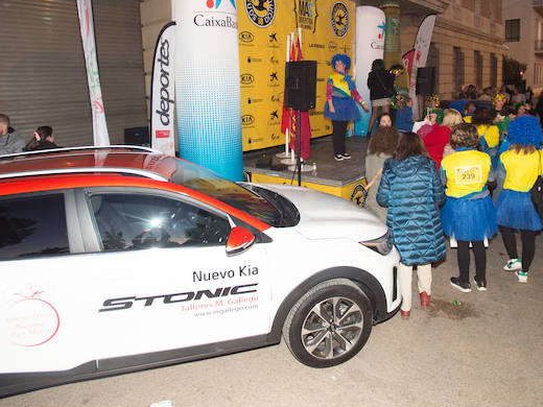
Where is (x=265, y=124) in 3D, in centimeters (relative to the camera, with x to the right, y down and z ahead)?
(-17, -191, 969)

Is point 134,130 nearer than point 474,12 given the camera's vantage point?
Yes

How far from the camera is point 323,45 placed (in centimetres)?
1108

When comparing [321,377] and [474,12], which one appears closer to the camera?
[321,377]

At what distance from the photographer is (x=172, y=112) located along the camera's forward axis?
7.89 m

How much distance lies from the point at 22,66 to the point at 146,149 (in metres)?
5.54

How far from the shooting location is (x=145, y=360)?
9.60 feet

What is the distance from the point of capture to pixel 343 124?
8619mm

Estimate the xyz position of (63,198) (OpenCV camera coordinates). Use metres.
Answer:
(-1.42, -0.04, 2.66)

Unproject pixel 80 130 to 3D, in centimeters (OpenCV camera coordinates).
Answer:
(-437, -166, 885)

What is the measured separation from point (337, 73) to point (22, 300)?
23.9 ft

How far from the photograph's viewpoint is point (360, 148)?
1000cm

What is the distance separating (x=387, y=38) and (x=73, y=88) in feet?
37.4

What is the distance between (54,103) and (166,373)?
7.02 metres

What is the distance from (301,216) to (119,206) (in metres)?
1.49

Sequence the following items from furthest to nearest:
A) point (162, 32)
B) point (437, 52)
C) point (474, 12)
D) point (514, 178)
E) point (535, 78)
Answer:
point (535, 78), point (474, 12), point (437, 52), point (162, 32), point (514, 178)

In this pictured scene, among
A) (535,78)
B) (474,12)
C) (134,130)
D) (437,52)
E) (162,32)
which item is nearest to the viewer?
(162,32)

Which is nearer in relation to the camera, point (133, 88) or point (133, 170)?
point (133, 170)

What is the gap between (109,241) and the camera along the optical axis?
2755 mm

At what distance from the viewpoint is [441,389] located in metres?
3.42

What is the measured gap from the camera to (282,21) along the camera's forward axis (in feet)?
31.3

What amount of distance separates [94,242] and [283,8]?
8521mm

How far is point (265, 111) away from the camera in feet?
31.5
